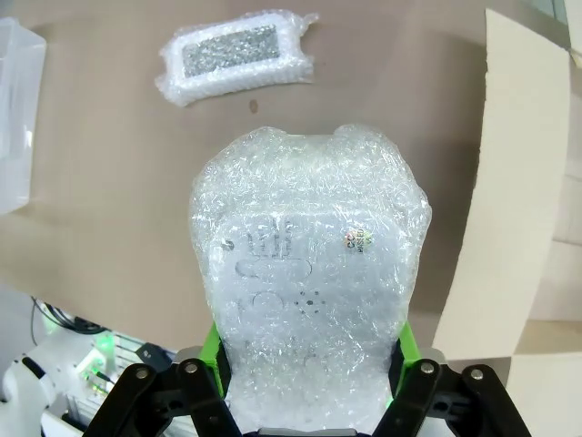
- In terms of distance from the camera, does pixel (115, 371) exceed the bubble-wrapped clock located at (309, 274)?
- Yep.
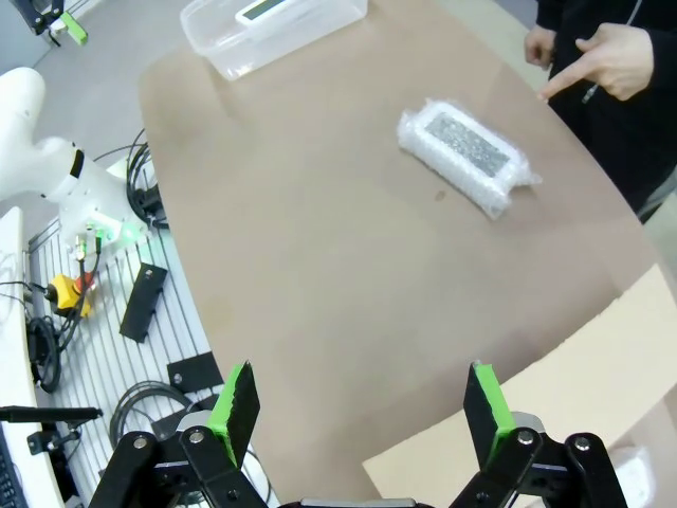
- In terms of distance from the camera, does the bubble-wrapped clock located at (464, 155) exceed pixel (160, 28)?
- Nope.
